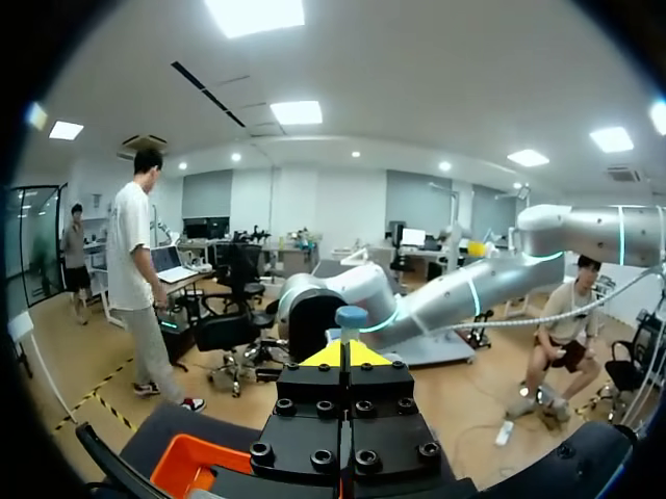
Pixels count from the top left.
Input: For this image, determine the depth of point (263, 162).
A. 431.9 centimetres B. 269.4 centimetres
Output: A. 431.9 centimetres
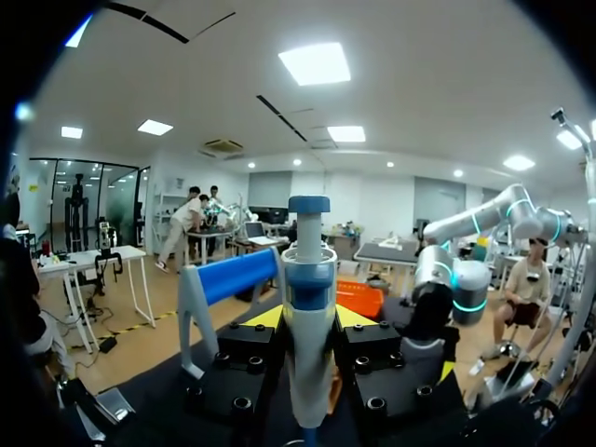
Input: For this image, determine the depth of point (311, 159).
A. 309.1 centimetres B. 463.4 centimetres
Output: B. 463.4 centimetres
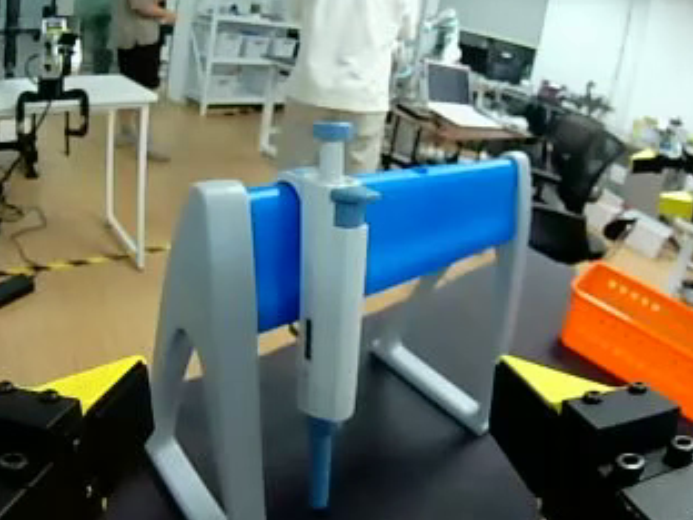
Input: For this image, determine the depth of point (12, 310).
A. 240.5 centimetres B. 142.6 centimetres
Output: B. 142.6 centimetres
